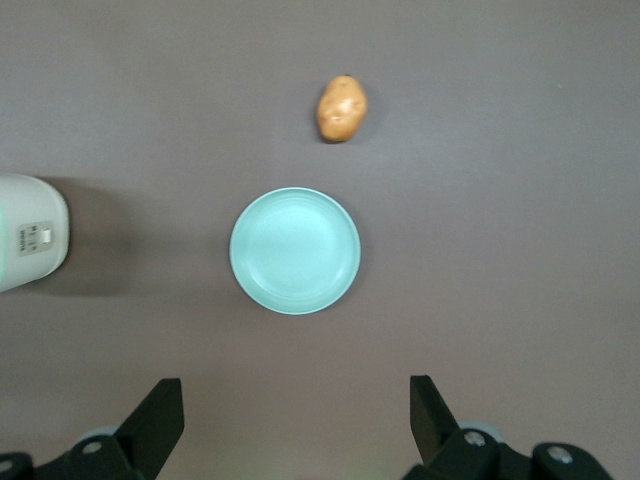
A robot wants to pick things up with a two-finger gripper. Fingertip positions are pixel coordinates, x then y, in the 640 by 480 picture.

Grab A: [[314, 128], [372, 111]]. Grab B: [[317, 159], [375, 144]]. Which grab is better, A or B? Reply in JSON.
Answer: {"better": "A", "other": "misses"}

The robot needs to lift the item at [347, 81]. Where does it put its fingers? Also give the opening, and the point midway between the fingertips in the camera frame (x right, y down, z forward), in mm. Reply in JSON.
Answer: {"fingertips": [[315, 97], [368, 124]], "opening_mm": 86, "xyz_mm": [25, -189, 560]}

